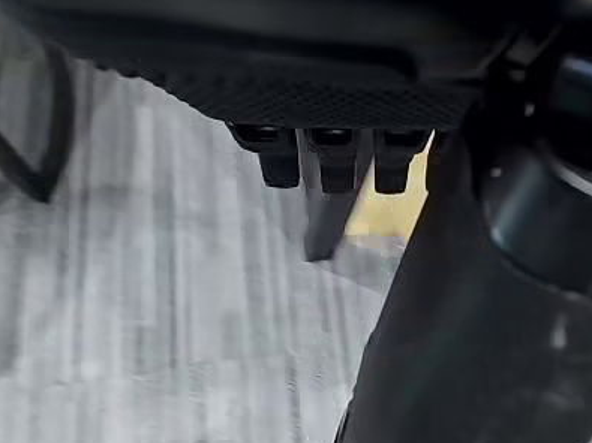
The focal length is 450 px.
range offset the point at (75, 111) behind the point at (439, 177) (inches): 27.6
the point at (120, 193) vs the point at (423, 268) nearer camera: point at (423, 268)
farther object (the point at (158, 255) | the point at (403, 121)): point at (158, 255)
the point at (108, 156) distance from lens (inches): 29.1
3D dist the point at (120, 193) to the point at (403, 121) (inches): 27.0
